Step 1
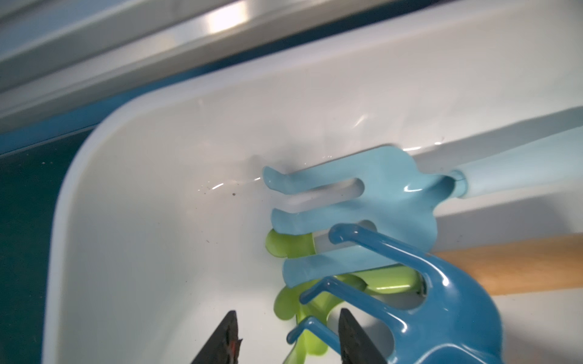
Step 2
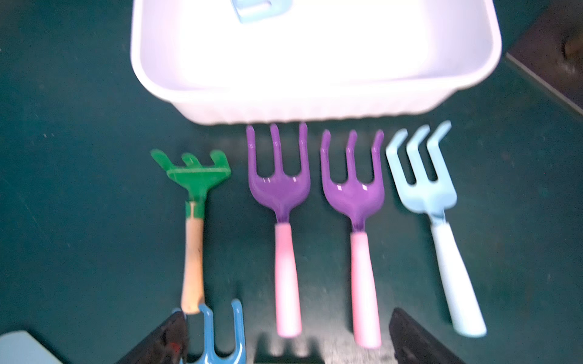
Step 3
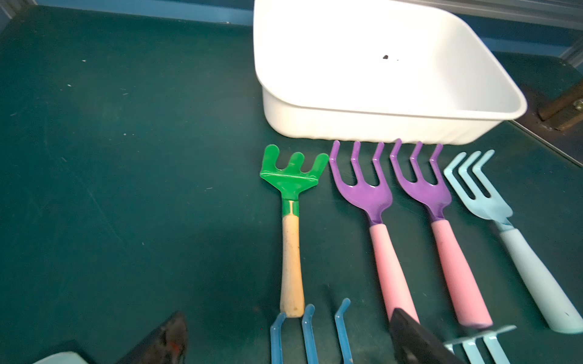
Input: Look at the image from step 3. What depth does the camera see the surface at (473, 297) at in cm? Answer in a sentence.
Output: The surface at (473, 297) has a depth from the camera of 19.3 centimetres.
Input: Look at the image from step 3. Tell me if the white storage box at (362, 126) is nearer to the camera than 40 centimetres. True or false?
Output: true
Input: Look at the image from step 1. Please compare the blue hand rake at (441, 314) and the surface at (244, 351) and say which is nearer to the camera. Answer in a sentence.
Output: From the camera's viewpoint, the closer of the blue hand rake at (441, 314) and the surface at (244, 351) is the blue hand rake at (441, 314).
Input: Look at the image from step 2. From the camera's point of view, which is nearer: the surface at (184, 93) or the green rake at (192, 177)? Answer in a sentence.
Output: Comparing how far the surface at (184, 93) and the green rake at (192, 177) are from the camera, the nearer is the surface at (184, 93).
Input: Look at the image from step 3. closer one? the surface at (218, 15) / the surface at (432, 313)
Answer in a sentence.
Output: Depth-wise, of the surface at (218, 15) and the surface at (432, 313), the nearer is the surface at (432, 313).
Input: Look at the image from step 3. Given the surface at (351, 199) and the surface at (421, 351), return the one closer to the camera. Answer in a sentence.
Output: Of the surface at (351, 199) and the surface at (421, 351), the shallower in depth is the surface at (421, 351).
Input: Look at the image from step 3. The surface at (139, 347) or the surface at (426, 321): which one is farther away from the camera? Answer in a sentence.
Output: Of the surface at (139, 347) and the surface at (426, 321), the one with the larger depth is the surface at (426, 321).
